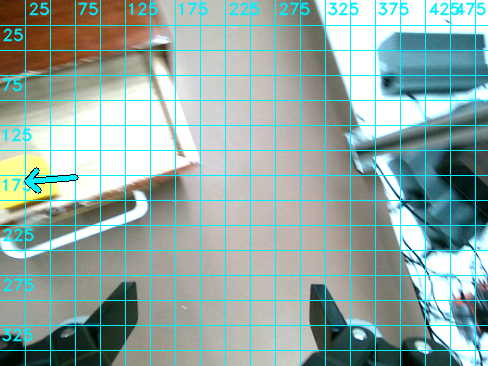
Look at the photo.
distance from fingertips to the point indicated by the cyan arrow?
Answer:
Measured at the fingertips, my distance to the point indicated by the cyan arrow is 291 mm.
